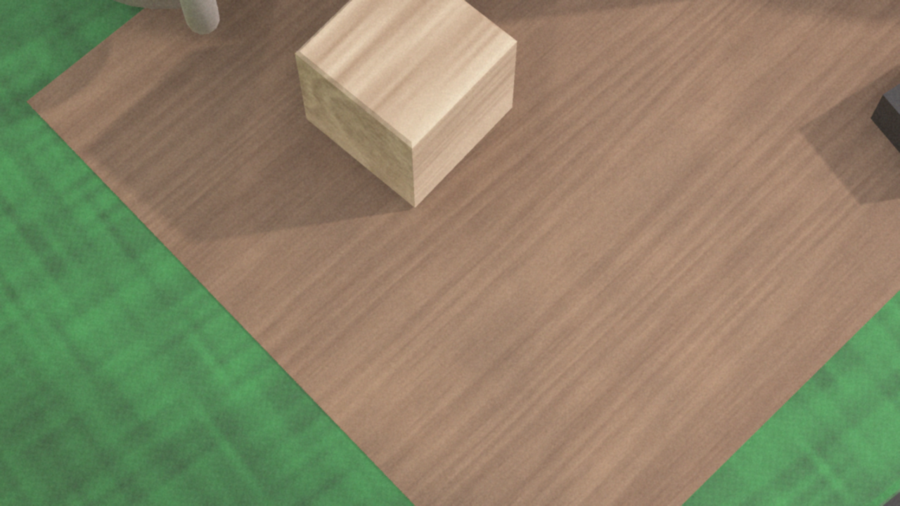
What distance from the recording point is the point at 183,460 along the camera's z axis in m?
0.499

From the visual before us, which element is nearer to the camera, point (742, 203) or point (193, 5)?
point (193, 5)

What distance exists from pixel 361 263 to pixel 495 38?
8.0 cm

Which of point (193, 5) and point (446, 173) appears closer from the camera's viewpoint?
point (193, 5)

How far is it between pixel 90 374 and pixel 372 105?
0.117 metres

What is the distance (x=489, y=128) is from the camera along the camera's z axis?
1.755ft

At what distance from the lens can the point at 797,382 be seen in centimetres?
50.7

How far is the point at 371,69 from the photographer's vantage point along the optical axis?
0.494 metres

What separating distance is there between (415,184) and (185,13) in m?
0.084

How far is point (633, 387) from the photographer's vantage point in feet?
1.663

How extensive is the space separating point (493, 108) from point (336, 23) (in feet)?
0.188

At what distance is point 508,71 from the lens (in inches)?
20.10

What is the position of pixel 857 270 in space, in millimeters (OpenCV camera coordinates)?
(124, 5, 520)

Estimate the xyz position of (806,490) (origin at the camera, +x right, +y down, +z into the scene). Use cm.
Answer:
(10.3, 6.9, 49.6)

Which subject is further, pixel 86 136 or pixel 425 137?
pixel 86 136

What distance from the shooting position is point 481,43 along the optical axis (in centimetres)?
49.7

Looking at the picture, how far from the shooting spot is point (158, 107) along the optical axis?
1.772 feet
